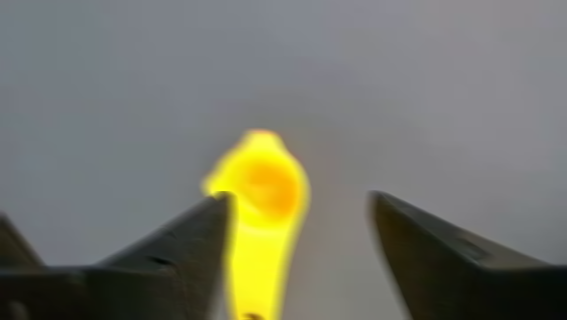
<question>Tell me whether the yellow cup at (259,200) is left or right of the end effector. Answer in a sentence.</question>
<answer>From the hand's current position, the yellow cup at (259,200) is to the left.</answer>
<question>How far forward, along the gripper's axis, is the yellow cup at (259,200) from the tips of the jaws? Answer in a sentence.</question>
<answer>Measured along the approach axis, the fingertips are short of the yellow cup at (259,200) by 0.071 meters.</answer>
